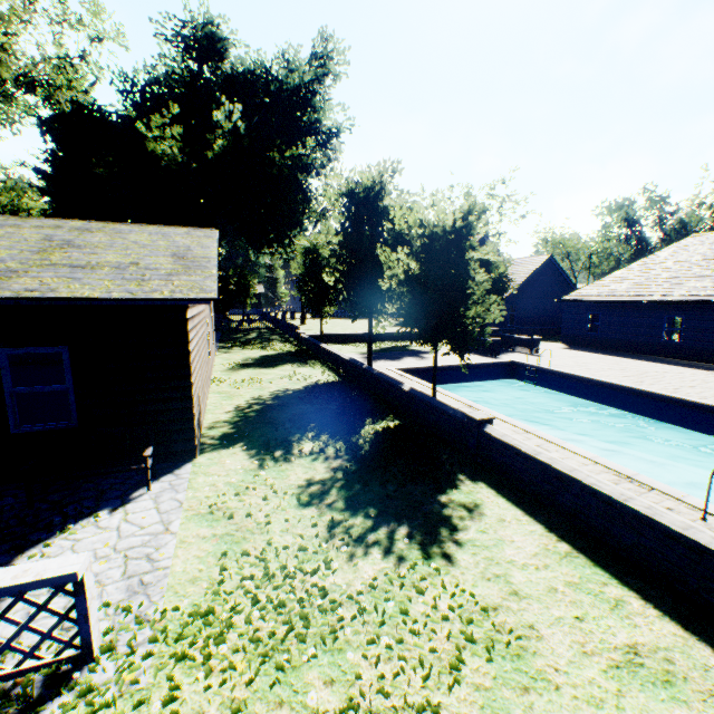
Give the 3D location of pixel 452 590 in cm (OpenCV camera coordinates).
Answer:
(116, 285, 435)

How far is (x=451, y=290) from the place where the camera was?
10461mm

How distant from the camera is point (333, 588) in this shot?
172 inches

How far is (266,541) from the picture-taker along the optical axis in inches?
205

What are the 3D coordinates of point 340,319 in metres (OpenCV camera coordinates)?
(-2.57, -5.93, 56.69)

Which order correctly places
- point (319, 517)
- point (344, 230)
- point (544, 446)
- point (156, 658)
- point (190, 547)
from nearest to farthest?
point (156, 658)
point (190, 547)
point (319, 517)
point (544, 446)
point (344, 230)

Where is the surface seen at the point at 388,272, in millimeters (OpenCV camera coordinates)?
(882, -2337, 9906)

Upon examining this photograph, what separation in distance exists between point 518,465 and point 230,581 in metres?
5.18

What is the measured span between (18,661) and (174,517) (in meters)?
2.46

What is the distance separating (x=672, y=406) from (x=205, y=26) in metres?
53.3

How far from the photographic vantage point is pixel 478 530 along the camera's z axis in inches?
216

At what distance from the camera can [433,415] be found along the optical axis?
372 inches

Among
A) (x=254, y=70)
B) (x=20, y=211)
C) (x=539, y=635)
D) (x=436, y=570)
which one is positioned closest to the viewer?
(x=539, y=635)

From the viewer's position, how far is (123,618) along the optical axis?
155 inches

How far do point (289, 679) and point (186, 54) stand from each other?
190 feet

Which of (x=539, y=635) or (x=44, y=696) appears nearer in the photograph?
(x=44, y=696)

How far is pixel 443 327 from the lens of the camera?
10758 mm

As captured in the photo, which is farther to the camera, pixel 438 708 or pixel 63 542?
pixel 63 542

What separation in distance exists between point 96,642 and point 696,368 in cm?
2509

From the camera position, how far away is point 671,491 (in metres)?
6.52

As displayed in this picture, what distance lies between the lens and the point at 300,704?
312 centimetres

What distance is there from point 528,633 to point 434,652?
1.07m
